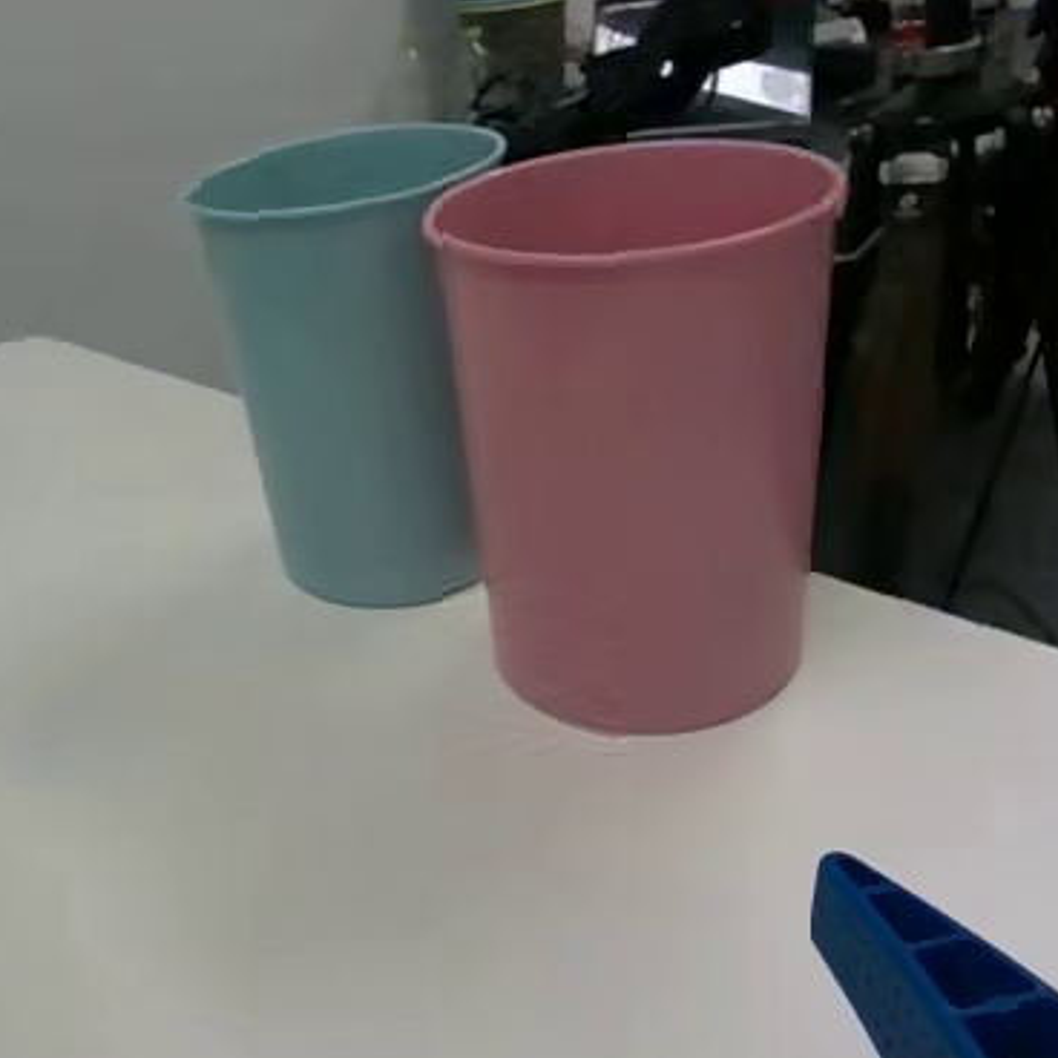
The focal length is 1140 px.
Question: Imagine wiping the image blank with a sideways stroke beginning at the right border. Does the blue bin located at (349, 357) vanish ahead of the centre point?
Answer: No

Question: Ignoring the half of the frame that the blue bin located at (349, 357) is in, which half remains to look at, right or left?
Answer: Right

